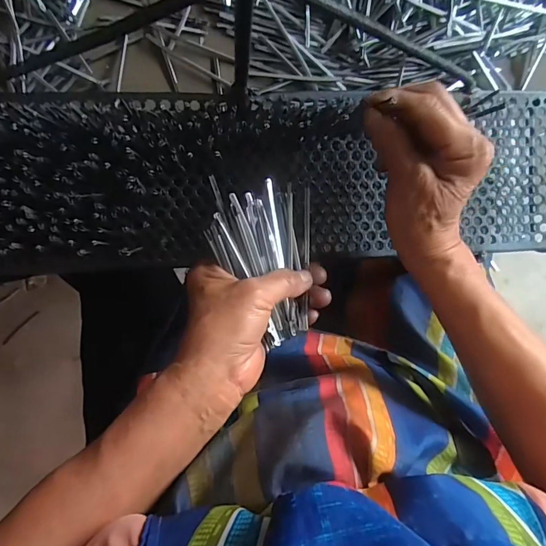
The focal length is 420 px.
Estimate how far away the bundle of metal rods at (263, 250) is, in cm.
31.2
